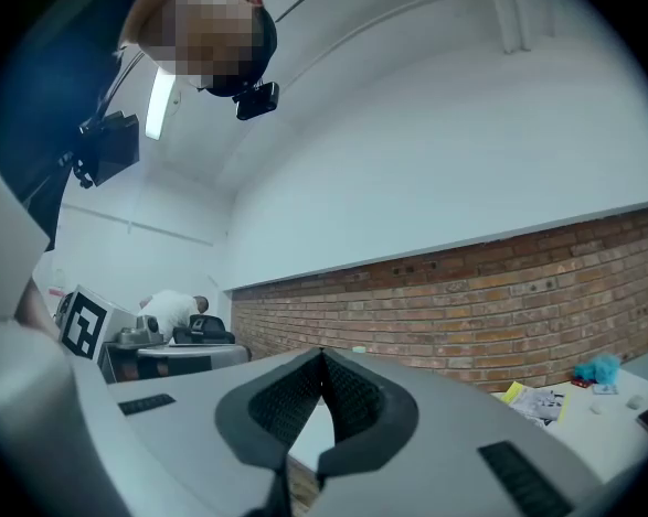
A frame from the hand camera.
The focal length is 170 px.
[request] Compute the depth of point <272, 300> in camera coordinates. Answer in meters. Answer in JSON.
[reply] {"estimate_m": 1.557}
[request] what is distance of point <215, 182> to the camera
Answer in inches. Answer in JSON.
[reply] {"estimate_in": 96.3}
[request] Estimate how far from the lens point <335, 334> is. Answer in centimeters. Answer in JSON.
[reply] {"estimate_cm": 100.9}
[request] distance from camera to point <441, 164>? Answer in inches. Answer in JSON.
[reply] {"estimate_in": 26.6}
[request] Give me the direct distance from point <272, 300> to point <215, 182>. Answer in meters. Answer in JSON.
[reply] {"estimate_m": 2.355}
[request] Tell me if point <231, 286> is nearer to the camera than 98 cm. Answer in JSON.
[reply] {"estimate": false}
